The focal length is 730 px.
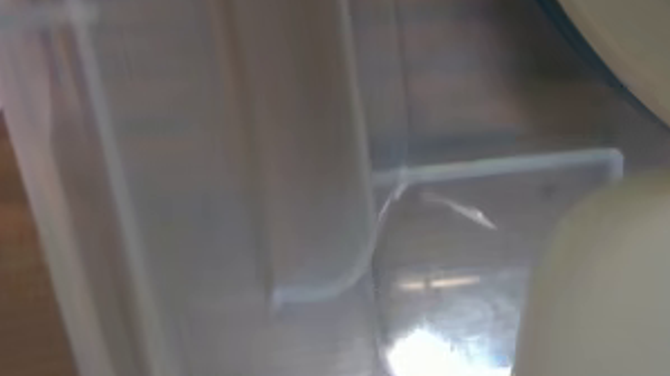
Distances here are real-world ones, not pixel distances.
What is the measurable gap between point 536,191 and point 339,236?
5.7 cm

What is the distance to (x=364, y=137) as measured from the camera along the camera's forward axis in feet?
0.66

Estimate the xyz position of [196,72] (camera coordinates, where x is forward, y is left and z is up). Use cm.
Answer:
(19.9, 3.4, 3.0)

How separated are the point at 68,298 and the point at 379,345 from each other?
88 mm

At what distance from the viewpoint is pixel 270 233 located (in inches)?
8.29

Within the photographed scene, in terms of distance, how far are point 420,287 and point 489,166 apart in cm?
4.1

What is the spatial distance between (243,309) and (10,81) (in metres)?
0.08

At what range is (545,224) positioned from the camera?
204mm

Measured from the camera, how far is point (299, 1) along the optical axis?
0.630 ft

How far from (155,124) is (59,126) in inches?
0.96

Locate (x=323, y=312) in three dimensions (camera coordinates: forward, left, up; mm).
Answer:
(217, 2, -36)

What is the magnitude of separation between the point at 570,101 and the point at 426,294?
0.07 metres

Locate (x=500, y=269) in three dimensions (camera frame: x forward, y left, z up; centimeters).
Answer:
(20.9, -4.9, -2.4)

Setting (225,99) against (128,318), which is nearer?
(225,99)

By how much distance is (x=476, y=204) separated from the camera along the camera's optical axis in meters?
0.20

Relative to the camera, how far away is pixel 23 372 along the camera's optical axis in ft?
0.75

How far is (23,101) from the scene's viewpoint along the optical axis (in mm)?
205

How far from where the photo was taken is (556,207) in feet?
0.66

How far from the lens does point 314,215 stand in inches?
8.19

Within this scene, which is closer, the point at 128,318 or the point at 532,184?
the point at 532,184
